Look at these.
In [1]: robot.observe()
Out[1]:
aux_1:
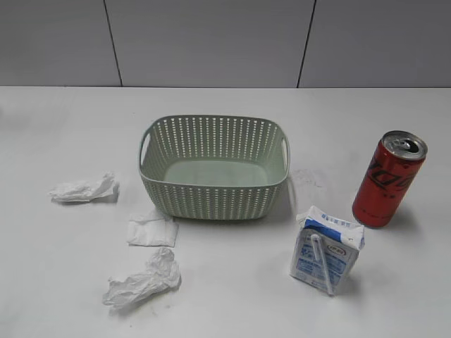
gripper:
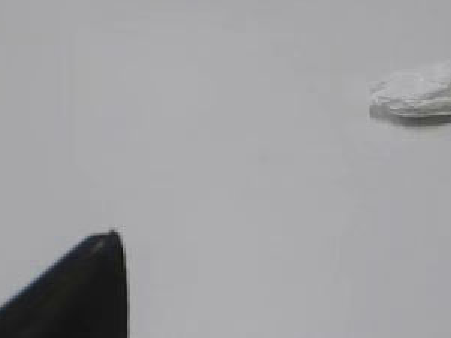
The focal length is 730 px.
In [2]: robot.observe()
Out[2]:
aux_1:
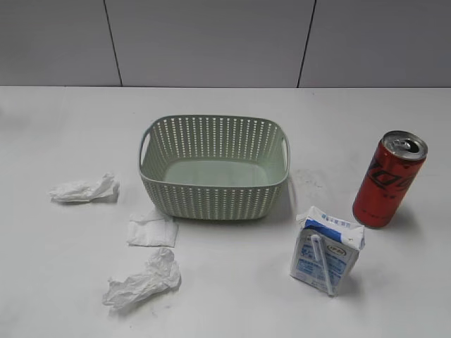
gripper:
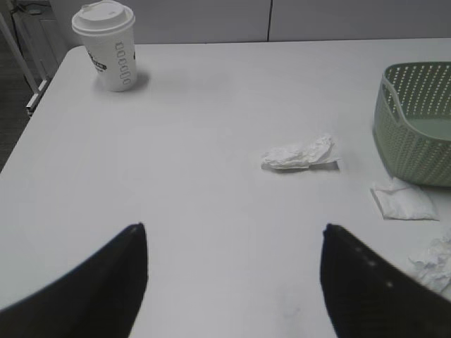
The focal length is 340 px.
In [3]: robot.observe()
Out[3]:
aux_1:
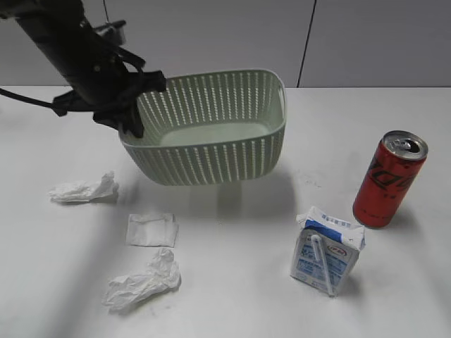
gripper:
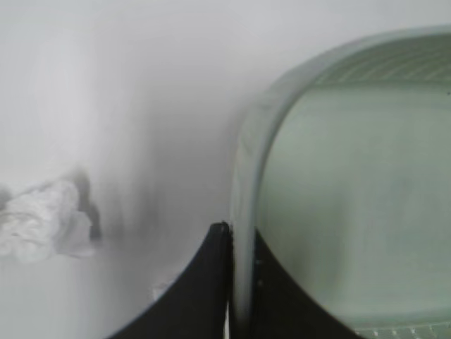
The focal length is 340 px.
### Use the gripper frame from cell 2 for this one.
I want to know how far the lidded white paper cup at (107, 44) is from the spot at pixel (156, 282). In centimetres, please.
34.4 cm.

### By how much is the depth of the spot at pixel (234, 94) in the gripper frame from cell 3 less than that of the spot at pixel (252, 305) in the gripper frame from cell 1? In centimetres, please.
17.3 cm.

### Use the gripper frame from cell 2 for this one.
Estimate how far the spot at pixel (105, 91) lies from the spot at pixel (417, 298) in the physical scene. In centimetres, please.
57.3 cm.

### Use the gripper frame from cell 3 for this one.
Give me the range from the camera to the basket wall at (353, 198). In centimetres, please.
19.3 cm.

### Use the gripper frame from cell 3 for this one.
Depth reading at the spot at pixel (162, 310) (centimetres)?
7.0 cm.

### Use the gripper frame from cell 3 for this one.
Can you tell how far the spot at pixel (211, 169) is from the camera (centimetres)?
22.0 cm.

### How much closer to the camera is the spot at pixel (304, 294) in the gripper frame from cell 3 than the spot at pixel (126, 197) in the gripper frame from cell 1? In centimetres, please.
35.3 cm.

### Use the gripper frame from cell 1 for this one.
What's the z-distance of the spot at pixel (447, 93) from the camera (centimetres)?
43.9 cm.

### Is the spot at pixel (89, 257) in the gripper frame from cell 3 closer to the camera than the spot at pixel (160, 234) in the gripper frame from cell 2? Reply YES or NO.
YES.

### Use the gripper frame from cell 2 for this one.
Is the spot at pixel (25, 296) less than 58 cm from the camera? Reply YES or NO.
YES.

